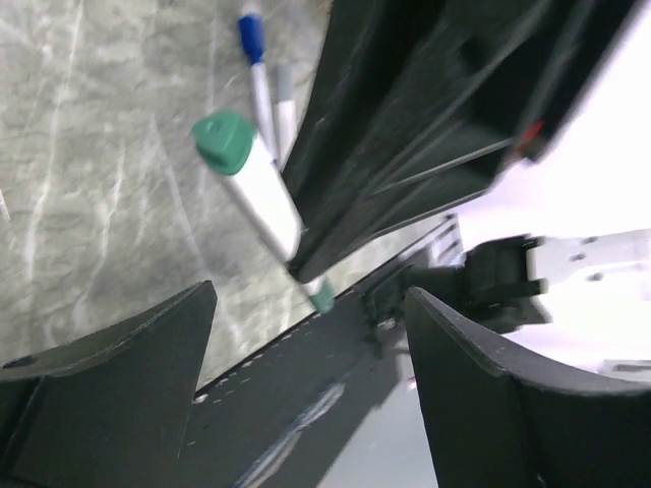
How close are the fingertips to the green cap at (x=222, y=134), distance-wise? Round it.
about 0.08 m
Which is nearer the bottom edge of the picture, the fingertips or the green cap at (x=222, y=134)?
the fingertips
